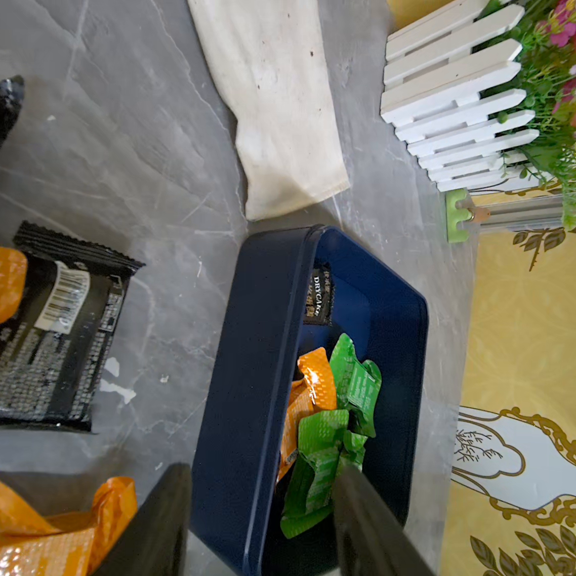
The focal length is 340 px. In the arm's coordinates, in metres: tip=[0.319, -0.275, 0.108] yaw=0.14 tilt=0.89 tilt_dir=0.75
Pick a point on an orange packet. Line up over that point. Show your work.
Orange packet: at (6, 554)
Spot straight below the gripper: (109, 401)
Gap right in the picture: about -0.044 m
Gap up in the picture: about -0.041 m
Picture right, in the arm's axes = (cos(yaw), sin(yaw)) = (cos(0.14), sin(0.14)) = (0.990, 0.140)
Picture up, in the arm's axes = (-sin(yaw), cos(yaw)) = (-0.140, 0.990)
Move = gap right * picture right + gap up * picture up = -0.044 * (0.990, 0.140) + (-0.041) * (-0.140, 0.990) = (-0.038, -0.047) m
New position = tip + move = (0.319, -0.275) + (-0.038, -0.047) = (0.281, -0.322) m
Length of the move = sqrt((-0.038)^2 + (-0.047)^2) = 0.060 m
Lined up already (within 0.02 m)? 0.060 >= 0.02, so no
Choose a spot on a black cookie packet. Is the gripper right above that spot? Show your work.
Black cookie packet: at (320, 295)
Spot straight below the gripper: (109, 401)
Gap right in the picture: about 0.146 m
Gap up in the picture: about 0.046 m
Picture right, in the arm's axes = (cos(yaw), sin(yaw)) = (cos(0.14), sin(0.14)) = (0.990, 0.140)
Picture up, in the arm's axes = (-sin(yaw), cos(yaw)) = (-0.140, 0.990)
Move = gap right * picture right + gap up * picture up = 0.146 * (0.990, 0.140) + 0.046 * (-0.140, 0.990) = (0.138, 0.066) m
New position = tip + move = (0.319, -0.275) + (0.138, 0.066) = (0.457, -0.209) m
Length of the move = sqrt(0.138^2 + 0.066^2) = 0.153 m
Lined up (within 0.02 m)? 0.153 >= 0.02, so no
